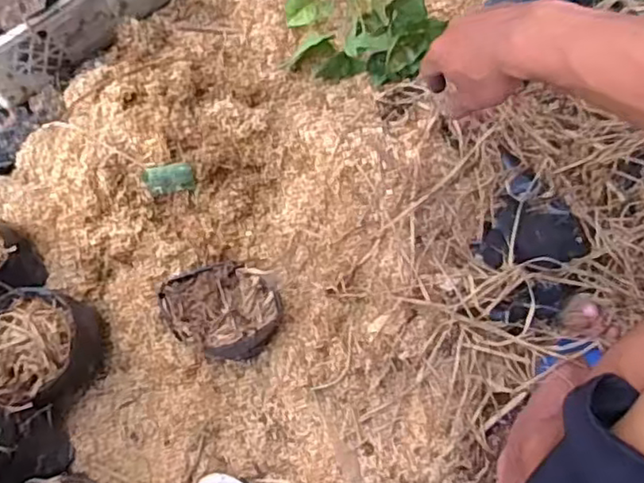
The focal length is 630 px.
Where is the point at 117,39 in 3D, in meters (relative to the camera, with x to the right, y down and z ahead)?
(-0.271, -0.269, 0.855)

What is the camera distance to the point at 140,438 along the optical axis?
753 millimetres

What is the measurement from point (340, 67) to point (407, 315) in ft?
1.185

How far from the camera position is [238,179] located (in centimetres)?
77.8

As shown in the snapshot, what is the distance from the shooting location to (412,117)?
76.5cm

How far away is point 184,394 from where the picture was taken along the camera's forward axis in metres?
0.751

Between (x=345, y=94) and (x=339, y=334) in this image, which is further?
(x=345, y=94)

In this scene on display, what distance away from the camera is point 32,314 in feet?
2.238

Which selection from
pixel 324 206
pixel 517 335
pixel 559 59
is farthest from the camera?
pixel 324 206

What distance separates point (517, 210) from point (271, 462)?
1.309 feet

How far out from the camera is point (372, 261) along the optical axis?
0.742 m

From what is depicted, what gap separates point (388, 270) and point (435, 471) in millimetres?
232

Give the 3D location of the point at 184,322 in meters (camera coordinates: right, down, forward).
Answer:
(-0.148, 0.088, 0.691)

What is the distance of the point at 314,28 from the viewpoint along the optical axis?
91.6 centimetres

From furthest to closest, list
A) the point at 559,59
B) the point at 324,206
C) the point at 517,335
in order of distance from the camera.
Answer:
1. the point at 324,206
2. the point at 517,335
3. the point at 559,59

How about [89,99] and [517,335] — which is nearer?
[517,335]

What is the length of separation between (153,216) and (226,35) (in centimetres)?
29.3

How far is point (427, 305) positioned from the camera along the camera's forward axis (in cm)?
70.7

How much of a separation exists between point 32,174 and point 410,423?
21.10 inches

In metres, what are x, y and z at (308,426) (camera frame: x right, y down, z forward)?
(-0.016, 0.215, 0.741)

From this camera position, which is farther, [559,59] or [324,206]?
[324,206]

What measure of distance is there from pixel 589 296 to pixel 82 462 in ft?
1.995

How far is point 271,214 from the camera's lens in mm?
809
